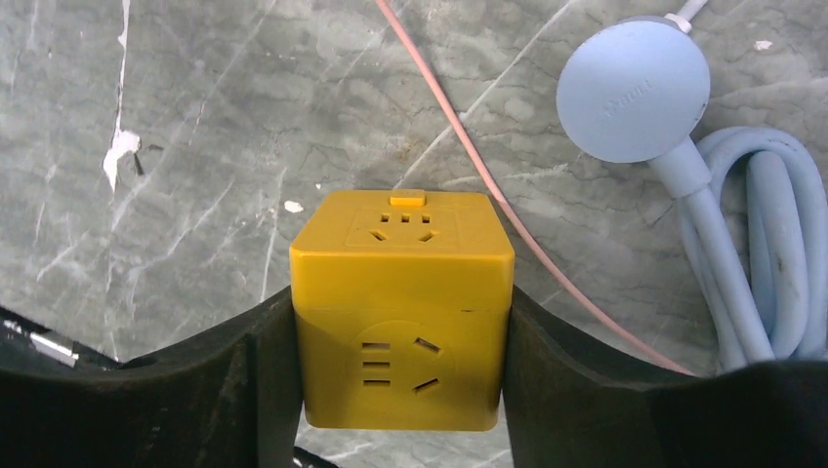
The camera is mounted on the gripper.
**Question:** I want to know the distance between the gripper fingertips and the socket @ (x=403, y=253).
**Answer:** 5 cm.

